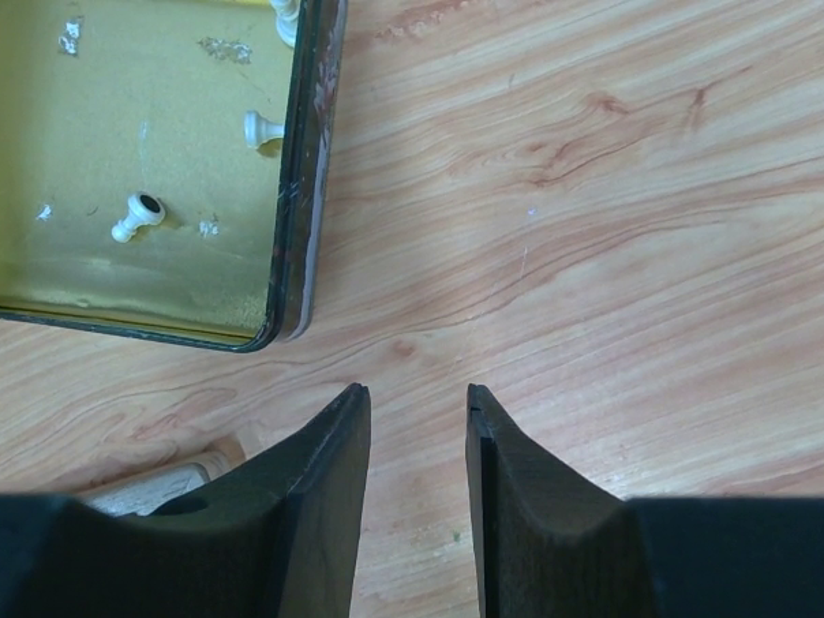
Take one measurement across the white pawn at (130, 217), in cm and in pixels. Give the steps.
Real span ≈ 2.3 cm
Edge pixels: (112, 228), (158, 202)
Apparent span = √((158 - 112)² + (228 - 202)²) = 53 px
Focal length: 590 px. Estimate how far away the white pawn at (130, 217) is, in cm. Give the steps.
Depth = focal length · real span / apparent span = 590 · 2.3 / 53 = 25.6 cm
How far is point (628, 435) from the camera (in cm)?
26.1
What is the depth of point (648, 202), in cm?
25.7
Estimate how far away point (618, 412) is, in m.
0.26
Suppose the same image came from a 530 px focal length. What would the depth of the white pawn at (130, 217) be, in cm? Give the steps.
Depth = focal length · real span / apparent span = 530 · 2.3 / 53 = 23.0 cm
